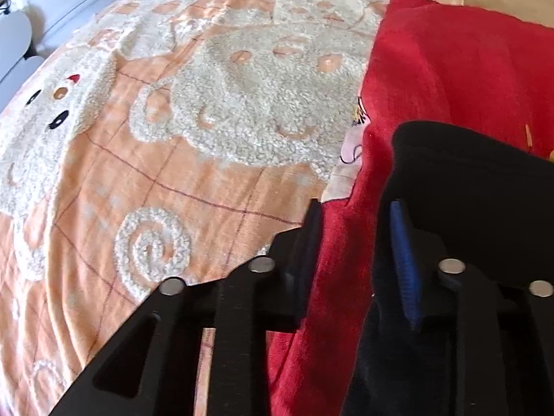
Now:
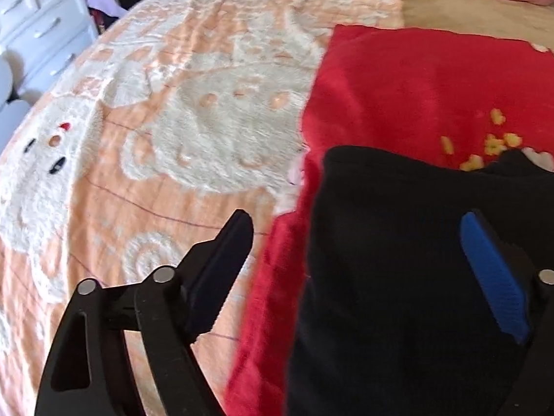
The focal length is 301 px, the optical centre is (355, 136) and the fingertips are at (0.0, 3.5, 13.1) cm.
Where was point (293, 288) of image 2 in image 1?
[346, 305]
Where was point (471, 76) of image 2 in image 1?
[543, 65]
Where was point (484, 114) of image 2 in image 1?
out of view
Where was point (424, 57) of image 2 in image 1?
[493, 37]
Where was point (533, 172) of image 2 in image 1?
out of view
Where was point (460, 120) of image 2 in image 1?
[536, 110]
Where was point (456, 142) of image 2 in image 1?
[534, 133]
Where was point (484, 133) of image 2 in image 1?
out of view
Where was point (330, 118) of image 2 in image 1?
[399, 86]
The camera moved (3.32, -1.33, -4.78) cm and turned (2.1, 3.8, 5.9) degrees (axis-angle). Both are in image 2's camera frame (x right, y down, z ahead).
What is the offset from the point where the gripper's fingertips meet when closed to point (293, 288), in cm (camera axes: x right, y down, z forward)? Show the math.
Same point in image 1: (346, 305)
Lens distortion: too large to triangulate
Estimated depth ≈ 16.7 cm
Right of the camera ≈ -3.8 cm
Down from the camera ≈ 9.4 cm
From the fingertips = (right, down, depth) - fingertips = (-3.8, 9.4, 16.7) - (0.0, 3.5, 13.1) = (-3.8, 5.9, 3.6) cm
Would closing now pinch that exact spot? no
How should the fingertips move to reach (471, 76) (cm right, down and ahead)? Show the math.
Same point in image 1: (543, 65)
Lens distortion: too large to triangulate
Estimated depth ≈ 31.6 cm
Right of the camera ≈ 13.2 cm
Down from the camera ≈ -6.8 cm
From the fingertips = (right, down, depth) - fingertips = (13.2, -6.8, 31.6) - (0.0, 3.5, 13.1) = (13.2, -10.3, 18.5) cm
Would closing now pinch that exact spot? no
